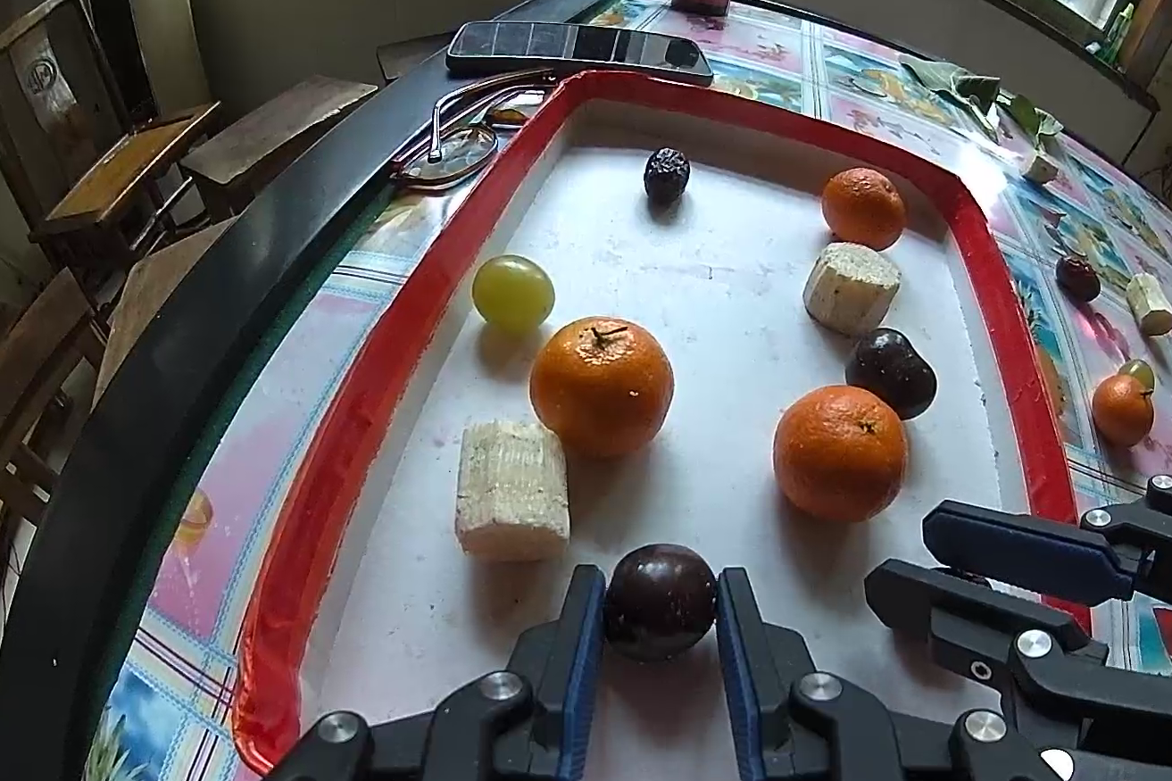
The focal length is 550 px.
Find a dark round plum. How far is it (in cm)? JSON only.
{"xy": [660, 602], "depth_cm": 10.8}
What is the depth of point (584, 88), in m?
0.223
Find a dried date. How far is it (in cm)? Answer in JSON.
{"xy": [667, 174], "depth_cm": 19.8}
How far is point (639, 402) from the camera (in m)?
0.128
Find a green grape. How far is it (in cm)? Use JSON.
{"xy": [512, 293], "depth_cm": 15.2}
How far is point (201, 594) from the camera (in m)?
0.110
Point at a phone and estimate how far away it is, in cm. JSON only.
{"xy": [577, 49], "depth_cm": 27.4}
